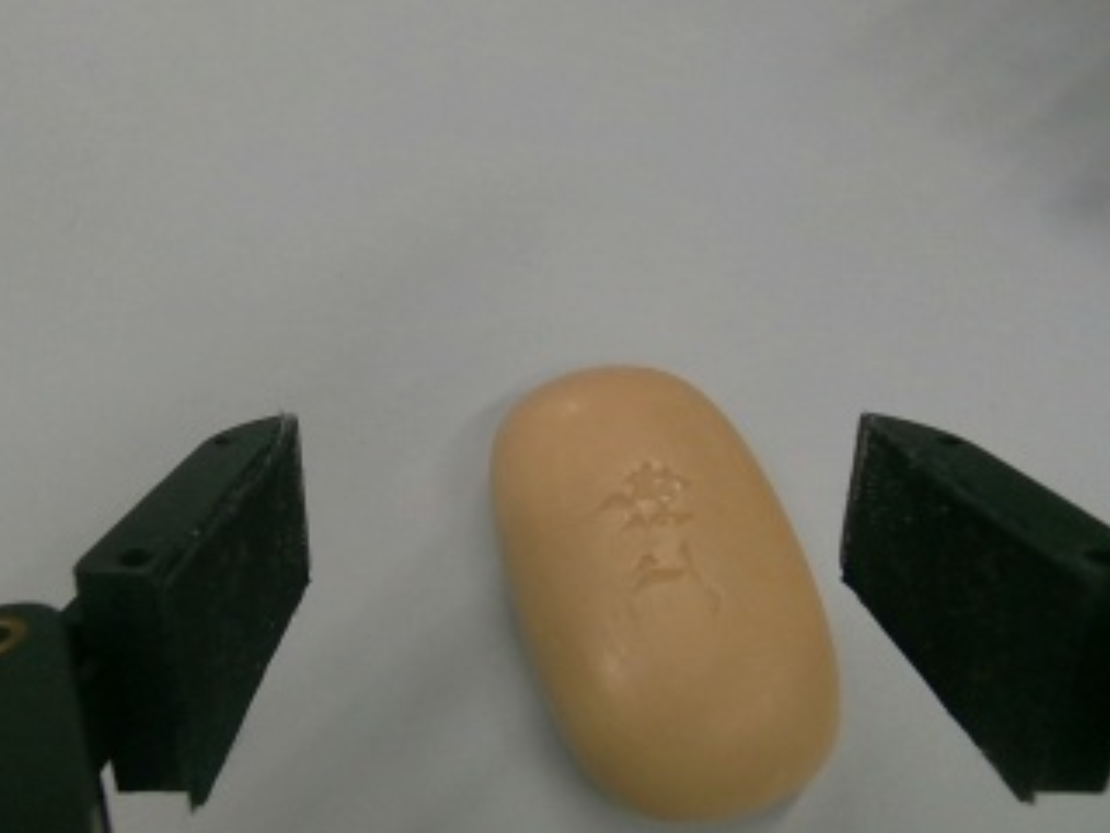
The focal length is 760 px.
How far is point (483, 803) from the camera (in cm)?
14.0
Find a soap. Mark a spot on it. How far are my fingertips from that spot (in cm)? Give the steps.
Where the fingertips would meet: pixel (560, 467), depth ≈ 11.4 cm
Soap: pixel (667, 602), depth ≈ 13.4 cm
Ahead = object depth - fingertip depth = 13.4 - 11.4 = 2.0 cm
Right of the fingertips ≈ 2.1 cm
Down from the fingertips ≈ 2.5 cm
Straight-line distance = sqrt(ahead^2 + right^2 + down^2) = sqrt(2.0^2 + 2.1^2 + 2.5^2) = 3.8 cm
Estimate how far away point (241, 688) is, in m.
0.078
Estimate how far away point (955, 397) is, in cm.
19.0
